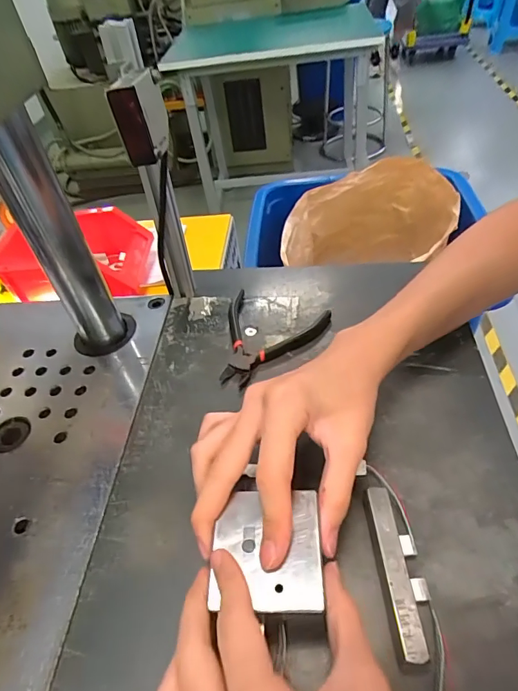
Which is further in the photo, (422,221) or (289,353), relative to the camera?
(422,221)

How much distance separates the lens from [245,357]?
0.400 meters

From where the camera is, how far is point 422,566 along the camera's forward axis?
0.904 feet

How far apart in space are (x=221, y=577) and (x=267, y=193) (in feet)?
3.002

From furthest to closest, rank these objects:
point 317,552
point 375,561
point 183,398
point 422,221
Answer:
point 422,221
point 183,398
point 375,561
point 317,552

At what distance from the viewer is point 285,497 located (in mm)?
242

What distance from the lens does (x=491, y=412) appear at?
0.349 m

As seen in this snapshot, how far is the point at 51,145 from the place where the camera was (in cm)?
226.1

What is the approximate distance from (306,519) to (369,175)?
847 mm

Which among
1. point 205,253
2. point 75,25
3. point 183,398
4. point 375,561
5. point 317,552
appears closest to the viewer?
point 317,552

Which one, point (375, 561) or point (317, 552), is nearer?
point (317, 552)

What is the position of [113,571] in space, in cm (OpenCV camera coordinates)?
(-9.5, 14.8, 29.1)

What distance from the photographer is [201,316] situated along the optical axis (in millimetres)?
458

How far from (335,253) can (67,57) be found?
7.100 ft

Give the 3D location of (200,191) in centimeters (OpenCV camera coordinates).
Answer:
(-33.4, -88.3, 253.4)

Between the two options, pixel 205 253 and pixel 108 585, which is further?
pixel 205 253

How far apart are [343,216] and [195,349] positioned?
2.227 feet

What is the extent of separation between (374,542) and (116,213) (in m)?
0.498

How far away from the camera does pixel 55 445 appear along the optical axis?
36.8 cm

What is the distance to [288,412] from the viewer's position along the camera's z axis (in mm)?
253

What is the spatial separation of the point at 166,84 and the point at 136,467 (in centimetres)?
211.9

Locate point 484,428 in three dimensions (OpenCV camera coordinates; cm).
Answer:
(17.2, 6.4, 33.8)

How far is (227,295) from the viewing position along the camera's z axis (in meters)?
0.478
